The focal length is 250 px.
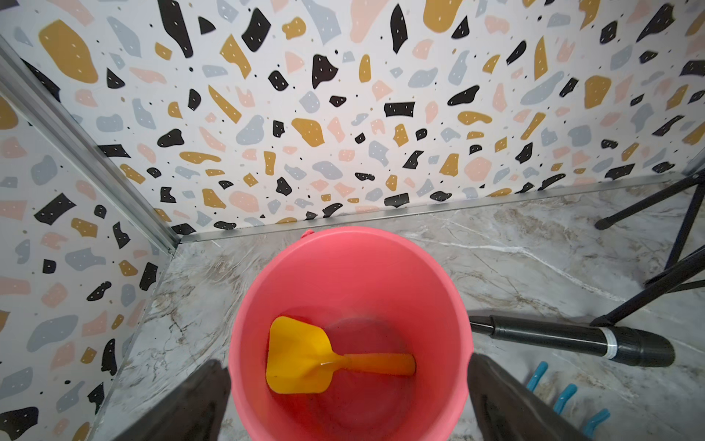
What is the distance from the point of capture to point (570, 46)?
37.2 centimetres

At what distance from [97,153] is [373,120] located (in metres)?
0.467

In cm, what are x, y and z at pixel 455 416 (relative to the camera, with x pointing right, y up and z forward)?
(7.5, -12.2, 17.1)

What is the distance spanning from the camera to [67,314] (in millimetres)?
371

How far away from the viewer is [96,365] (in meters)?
0.401

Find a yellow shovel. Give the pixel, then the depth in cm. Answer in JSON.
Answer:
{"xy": [298, 355], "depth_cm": 27.8}

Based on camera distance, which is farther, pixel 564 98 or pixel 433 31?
pixel 564 98

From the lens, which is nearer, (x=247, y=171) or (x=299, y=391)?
(x=299, y=391)

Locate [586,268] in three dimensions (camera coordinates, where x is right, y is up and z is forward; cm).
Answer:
(40.6, -6.2, 42.0)

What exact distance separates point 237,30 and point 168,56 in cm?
10.4

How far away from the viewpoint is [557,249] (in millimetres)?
447

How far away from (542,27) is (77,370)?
836 millimetres

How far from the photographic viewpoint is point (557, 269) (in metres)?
0.423

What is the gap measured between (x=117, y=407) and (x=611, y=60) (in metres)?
0.893

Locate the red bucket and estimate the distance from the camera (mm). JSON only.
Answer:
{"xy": [351, 236], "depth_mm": 286}

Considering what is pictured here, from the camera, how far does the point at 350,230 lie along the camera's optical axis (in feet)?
0.930

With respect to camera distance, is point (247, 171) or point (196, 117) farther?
point (247, 171)

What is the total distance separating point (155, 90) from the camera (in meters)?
0.366

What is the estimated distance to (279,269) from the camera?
27.1cm
